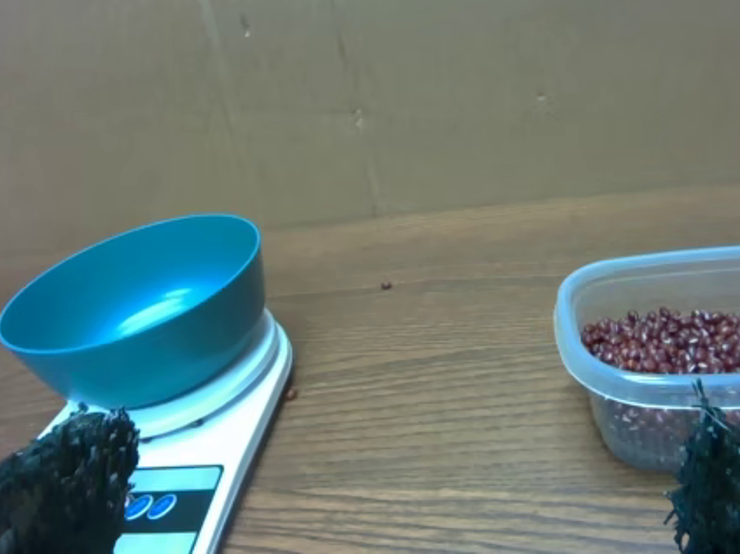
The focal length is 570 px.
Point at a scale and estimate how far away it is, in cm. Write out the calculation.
Pixel: (202, 430)
Edges: (136, 409), (254, 458)
Apparent span = √((254 - 136)² + (458 - 409)²) = 128 px
Physical span ≈ 7.8 cm
Depth = focal length × physical span / apparent span = 570 × 7.8 / 128 = 34.7 cm
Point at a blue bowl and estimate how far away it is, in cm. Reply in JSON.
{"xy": [121, 317], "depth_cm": 43.2}
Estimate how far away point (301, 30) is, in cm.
57.7
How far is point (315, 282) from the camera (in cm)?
53.8
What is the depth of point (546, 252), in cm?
51.2
